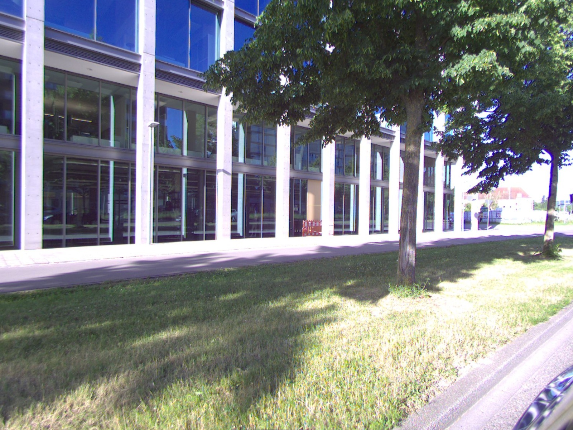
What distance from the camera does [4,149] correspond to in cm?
1221

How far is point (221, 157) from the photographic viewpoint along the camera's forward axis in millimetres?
16240

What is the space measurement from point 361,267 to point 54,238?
13.2m

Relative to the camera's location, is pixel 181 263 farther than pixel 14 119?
No

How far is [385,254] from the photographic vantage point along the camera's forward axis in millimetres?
11471

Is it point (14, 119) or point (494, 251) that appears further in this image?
point (494, 251)

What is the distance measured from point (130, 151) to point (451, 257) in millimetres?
13096

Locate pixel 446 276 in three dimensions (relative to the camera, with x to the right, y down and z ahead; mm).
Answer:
(3695, 1367, 8428)

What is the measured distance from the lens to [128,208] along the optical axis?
1512 cm

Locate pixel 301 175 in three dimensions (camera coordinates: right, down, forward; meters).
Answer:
(0.90, -2.35, 22.13)

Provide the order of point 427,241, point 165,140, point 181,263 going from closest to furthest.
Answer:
point 181,263, point 427,241, point 165,140

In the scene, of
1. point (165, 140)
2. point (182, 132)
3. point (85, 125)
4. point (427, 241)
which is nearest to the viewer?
point (182, 132)

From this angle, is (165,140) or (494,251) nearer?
(494,251)

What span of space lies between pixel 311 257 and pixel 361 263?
86.1 inches

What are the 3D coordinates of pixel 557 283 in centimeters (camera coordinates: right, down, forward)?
(540, 132, 735)

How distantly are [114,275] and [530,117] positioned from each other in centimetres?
1427

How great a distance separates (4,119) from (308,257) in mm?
11708

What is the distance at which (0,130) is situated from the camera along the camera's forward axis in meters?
12.3

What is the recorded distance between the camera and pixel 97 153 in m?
14.2

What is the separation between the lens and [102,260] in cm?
960

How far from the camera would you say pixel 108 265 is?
8915 mm

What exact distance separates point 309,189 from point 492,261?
13197mm

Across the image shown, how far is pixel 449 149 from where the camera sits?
15.2 meters
